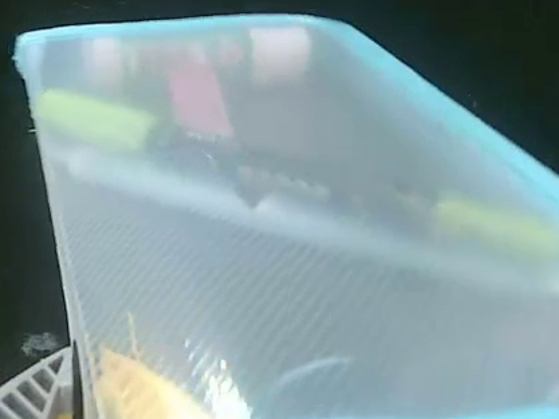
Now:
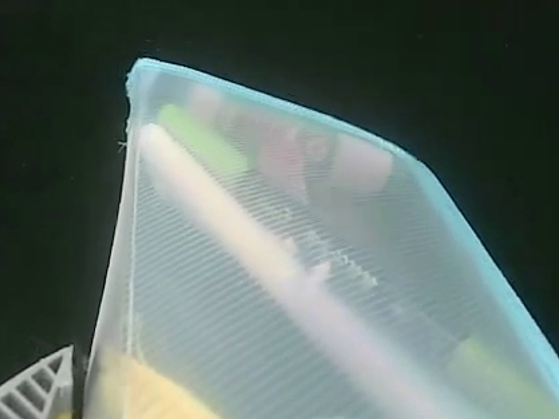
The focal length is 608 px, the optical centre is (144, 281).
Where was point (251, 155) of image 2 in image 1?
[156, 102]
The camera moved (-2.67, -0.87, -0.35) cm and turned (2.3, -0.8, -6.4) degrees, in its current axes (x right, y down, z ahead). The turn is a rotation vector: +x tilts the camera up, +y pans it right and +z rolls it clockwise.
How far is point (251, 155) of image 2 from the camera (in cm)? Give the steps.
Match in image 1: (156, 102)
Lens distortion: small
Without the rotation = (156, 102) rotated by (-2.3, 0.8, 6.4) degrees = (183, 131)
Shift in x = 183 - 251 = -68 px
Pixels from centre = 183 - 144 = 39 px
Depth = (focal length * move right - pixels from centre * move ahead) / shift = (608 * (-2.67) - 39 * (-0.35)) / (-68) = (-1623.36 - (-13.65)) / (-68) = -1609.71 / (-68) = 23.7 cm
